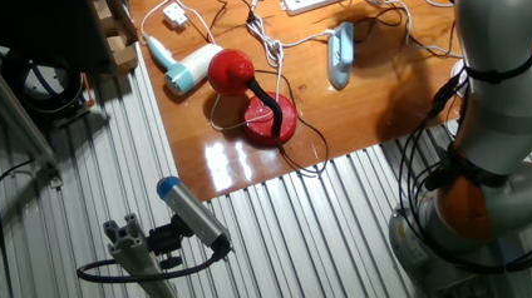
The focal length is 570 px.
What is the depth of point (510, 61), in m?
0.829
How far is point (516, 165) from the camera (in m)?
0.919
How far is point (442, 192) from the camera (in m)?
0.975
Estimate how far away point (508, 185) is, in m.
0.935
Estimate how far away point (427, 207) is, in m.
1.015
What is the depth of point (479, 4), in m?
0.800
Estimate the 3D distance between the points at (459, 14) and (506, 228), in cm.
38.3
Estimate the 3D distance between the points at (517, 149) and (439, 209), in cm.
17.2
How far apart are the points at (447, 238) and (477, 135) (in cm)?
19.6
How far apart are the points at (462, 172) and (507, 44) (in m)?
0.247
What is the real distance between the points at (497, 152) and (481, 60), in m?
0.164
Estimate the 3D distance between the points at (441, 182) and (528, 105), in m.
0.207
